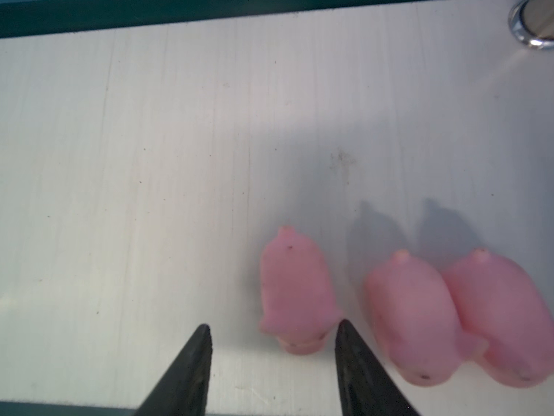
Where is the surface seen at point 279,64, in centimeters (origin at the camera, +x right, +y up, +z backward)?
(0.1, 7.7, -13.8)

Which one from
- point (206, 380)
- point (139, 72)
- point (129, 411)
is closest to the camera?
point (206, 380)

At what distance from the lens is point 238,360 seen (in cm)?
11.6

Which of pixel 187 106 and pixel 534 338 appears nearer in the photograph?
pixel 534 338

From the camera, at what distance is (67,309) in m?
0.123

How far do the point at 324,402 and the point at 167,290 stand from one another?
0.284 ft

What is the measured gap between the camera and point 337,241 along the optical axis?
12.2 centimetres

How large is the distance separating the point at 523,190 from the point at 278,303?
0.125 metres

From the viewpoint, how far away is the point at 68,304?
4.85 inches

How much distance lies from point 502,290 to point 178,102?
0.558 ft

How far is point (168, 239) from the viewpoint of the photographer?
0.126 meters

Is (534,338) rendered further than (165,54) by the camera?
No

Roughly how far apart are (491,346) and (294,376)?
77 mm

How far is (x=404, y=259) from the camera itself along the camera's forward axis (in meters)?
0.102

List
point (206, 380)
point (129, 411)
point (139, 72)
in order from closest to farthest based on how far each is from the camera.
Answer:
point (206, 380)
point (129, 411)
point (139, 72)

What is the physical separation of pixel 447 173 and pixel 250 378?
13.1 cm

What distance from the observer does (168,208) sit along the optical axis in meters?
0.128

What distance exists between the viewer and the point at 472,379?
4.43 inches

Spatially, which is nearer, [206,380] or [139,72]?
[206,380]

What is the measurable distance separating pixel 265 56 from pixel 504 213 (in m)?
0.142

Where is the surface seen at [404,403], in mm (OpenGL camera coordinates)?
(31, -45, -64)

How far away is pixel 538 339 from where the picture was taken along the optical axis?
0.308 ft

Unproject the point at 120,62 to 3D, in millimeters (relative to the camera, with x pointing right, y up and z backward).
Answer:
(-96, 83, -143)
